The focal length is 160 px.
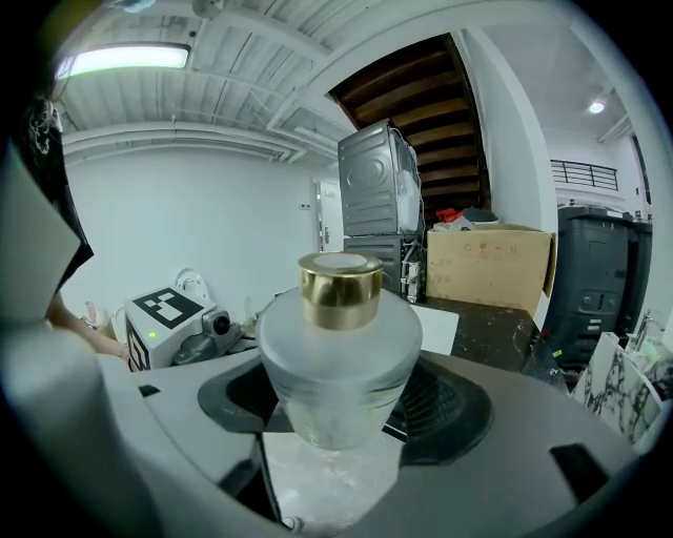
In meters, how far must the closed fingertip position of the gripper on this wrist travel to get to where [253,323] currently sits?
2.409

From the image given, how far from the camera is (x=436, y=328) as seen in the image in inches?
17.62

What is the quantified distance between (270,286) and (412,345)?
2.473m

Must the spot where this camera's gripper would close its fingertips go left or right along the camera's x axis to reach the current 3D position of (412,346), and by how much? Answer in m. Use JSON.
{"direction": "right", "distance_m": 0.035}

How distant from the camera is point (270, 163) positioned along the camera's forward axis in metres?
2.106

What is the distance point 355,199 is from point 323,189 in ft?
6.385

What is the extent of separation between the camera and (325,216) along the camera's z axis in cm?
288.4

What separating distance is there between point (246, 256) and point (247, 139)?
1587 mm

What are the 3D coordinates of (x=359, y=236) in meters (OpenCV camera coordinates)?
(0.160, -0.254, 1.210)

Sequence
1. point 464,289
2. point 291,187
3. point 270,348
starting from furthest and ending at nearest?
point 291,187, point 464,289, point 270,348

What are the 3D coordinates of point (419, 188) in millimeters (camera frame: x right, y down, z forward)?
(654, -660, 1129)

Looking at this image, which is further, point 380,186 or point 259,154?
point 259,154

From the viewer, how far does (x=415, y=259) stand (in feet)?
3.691

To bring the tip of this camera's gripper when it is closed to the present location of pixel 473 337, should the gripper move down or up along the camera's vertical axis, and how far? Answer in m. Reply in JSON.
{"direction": "down", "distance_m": 0.141}

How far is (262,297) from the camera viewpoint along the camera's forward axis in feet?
7.194

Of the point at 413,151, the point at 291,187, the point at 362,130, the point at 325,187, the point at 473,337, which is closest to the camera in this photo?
the point at 473,337

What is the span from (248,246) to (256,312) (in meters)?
0.959

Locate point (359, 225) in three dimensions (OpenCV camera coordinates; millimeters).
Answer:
(158, -340, 1185)

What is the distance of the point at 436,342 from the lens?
38.3 cm

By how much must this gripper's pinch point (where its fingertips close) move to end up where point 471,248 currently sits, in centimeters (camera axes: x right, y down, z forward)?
(53.7, -13.8, 41.6)

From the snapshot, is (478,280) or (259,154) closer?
(478,280)

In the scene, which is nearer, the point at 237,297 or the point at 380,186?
the point at 380,186

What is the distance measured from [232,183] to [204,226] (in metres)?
0.702

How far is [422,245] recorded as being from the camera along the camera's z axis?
4.011 ft

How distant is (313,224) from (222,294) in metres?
1.848

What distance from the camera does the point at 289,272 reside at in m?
2.511

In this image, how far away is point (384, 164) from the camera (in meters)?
0.948
